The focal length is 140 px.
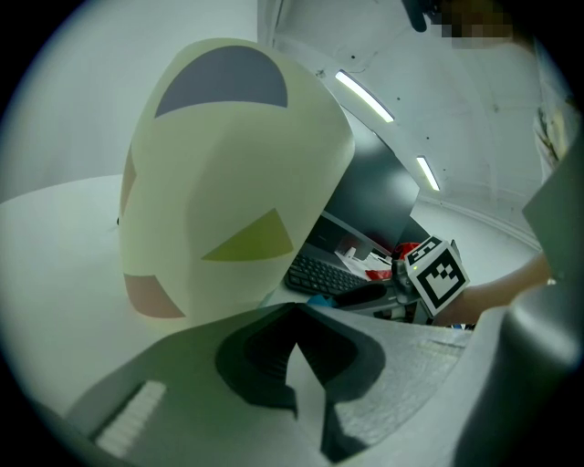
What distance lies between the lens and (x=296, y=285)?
214 mm

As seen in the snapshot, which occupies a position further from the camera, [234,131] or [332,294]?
[332,294]

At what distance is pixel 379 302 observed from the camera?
15.3 cm

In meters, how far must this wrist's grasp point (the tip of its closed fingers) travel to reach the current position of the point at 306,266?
0.175

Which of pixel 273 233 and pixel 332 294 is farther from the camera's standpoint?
pixel 332 294

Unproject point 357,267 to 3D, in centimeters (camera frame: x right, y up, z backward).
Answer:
(28.3, -14.6, -56.1)

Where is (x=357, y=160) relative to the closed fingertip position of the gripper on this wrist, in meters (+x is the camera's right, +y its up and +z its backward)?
(0.177, 0.267, -0.235)

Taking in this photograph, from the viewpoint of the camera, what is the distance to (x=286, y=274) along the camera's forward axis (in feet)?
0.745

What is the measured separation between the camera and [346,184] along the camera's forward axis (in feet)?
1.176

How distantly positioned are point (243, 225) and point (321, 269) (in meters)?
0.279

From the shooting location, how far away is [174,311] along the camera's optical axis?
0.059 meters

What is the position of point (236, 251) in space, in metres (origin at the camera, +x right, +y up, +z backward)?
(-0.026, -0.008, -0.061)

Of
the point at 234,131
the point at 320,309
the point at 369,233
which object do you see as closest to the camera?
the point at 234,131

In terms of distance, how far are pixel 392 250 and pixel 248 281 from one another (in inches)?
22.60

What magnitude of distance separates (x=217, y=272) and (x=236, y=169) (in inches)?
1.89

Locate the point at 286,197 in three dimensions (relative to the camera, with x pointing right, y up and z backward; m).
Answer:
(-0.003, 0.017, -0.061)

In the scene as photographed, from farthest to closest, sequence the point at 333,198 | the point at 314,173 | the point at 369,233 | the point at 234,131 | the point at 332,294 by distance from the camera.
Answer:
the point at 369,233 → the point at 333,198 → the point at 332,294 → the point at 314,173 → the point at 234,131

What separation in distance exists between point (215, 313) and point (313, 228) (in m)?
0.417

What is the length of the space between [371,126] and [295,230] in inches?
150.58

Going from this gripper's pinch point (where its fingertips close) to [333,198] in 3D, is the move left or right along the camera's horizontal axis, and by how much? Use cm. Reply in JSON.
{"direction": "right", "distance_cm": 10.4}

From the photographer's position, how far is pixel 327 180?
0.238 feet

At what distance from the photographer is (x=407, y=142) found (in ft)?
7.127

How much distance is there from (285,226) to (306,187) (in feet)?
0.073

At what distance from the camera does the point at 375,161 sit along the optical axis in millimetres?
358

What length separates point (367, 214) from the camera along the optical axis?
1.307 ft

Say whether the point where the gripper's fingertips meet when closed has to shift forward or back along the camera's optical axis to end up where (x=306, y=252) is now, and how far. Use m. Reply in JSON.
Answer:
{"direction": "forward", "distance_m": 0.286}

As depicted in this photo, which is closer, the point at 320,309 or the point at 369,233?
the point at 320,309
